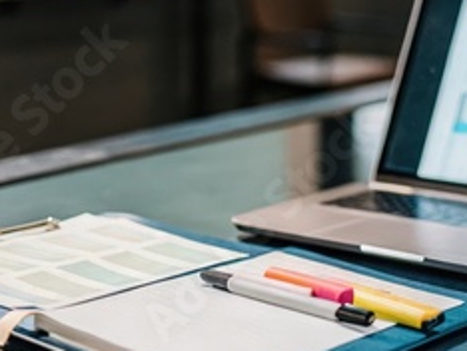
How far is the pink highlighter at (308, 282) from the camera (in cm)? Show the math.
Edges: (264, 272), (354, 297)
Real size ≈ 5.9 cm
Apparent size = √((354 - 264)² + (297 - 272)²) = 93 px
Focal length ≈ 1200 px
Depth = focal length × real size / apparent size = 1200 × 5.9 / 93 = 76.1 cm
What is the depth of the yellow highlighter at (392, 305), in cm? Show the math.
Edges: (352, 294), (443, 321)
Real size ≈ 5.9 cm
Apparent size = √((443 - 352)² + (321 - 294)²) = 95 px
Depth = focal length × real size / apparent size = 1200 × 5.9 / 95 = 74.5 cm
